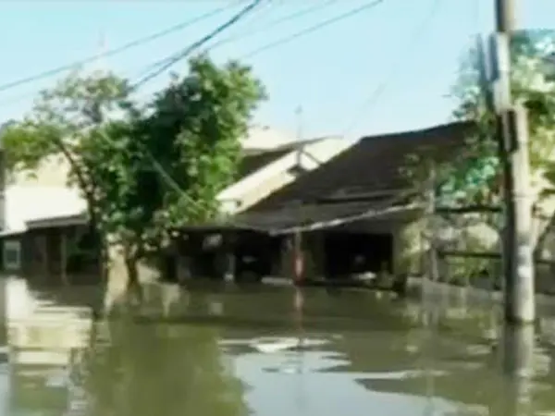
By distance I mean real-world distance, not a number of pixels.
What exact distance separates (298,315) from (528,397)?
12.2m

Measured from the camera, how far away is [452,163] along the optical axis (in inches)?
1269

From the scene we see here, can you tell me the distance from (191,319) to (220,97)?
20.2 meters

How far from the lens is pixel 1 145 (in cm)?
5632

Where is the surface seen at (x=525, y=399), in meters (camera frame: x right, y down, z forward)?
(2.31, 1.78, 13.46)

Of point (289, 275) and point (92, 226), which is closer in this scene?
point (289, 275)

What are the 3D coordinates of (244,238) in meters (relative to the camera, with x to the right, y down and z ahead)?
(-1.00, 0.95, 44.11)

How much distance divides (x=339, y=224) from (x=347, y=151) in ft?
34.9

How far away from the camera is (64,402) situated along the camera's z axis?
13.6 meters

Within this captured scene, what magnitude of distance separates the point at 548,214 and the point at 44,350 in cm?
1602

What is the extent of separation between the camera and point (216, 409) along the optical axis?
43.4ft

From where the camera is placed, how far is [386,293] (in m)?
32.5

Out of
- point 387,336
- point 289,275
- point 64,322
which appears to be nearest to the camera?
point 387,336

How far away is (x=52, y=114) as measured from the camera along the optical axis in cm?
5090

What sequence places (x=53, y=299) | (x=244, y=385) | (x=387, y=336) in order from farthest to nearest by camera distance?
1. (x=53, y=299)
2. (x=387, y=336)
3. (x=244, y=385)

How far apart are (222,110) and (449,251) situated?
1585 cm

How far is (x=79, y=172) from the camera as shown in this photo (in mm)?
48887

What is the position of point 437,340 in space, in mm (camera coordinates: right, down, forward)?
(2211, 1840, 20059)

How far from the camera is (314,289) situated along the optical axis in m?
35.3

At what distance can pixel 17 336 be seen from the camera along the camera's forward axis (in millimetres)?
21823

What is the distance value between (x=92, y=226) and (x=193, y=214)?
539 cm

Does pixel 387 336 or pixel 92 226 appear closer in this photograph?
pixel 387 336

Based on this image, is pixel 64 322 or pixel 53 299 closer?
pixel 64 322
